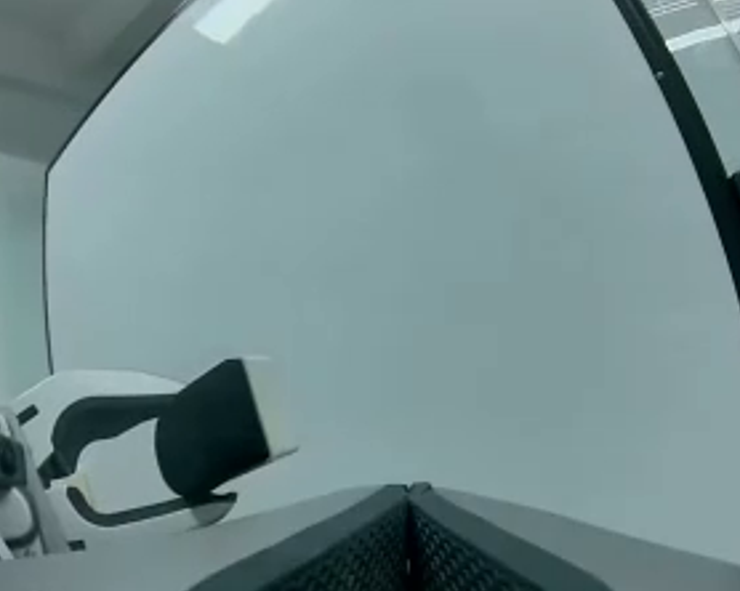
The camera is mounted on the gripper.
Between the eraser seen at (x=219, y=424) and the spot at pixel (x=634, y=368), the one that lies farther from the camera is the spot at pixel (x=634, y=368).
From the camera's viewpoint, the closer of the spot at pixel (x=459, y=6) and the spot at pixel (x=222, y=477) is the spot at pixel (x=222, y=477).
Between the spot at pixel (x=222, y=477) and the eraser seen at (x=219, y=424), the distance is 1.1 in.
The spot at pixel (x=477, y=185) appears at a camera distance of 11.9 in.
Measured in 3D, the distance from the spot at pixel (x=259, y=411) to the spot at pixel (x=714, y=499) is 11.8 in.
Of the spot at pixel (x=259, y=411) and the spot at pixel (x=504, y=403), the more distant from the viewpoint is the spot at pixel (x=504, y=403).
The z-distance from the camera to the spot at pixel (x=714, y=499) is 8.0 in.
